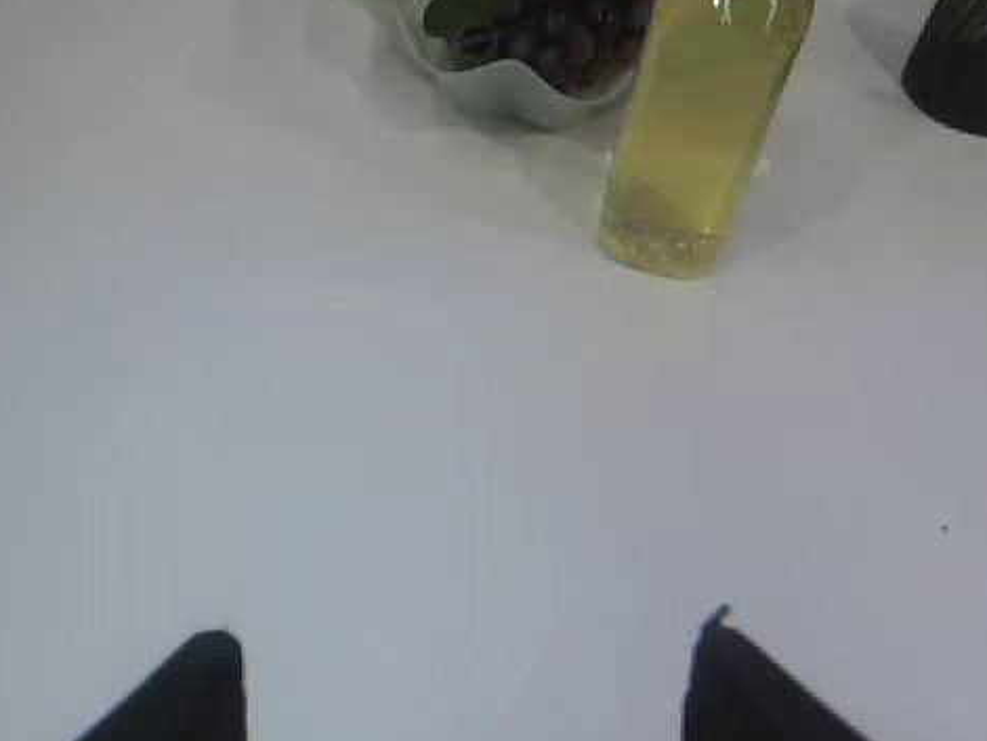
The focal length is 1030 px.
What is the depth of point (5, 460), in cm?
40.8
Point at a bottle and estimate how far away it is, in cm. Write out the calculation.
Location: (729, 26)
Edge pixels: (635, 92), (768, 126)
Size in the image = sqrt((768 - 635)^2 + (126 - 92)^2) = 137 px
Actual size ≈ 5.7 cm
Depth = focal length * actual size / size in the image = 1030 * 5.7 / 137 = 42.9 cm
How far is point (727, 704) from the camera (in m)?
0.102
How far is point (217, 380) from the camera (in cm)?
44.0
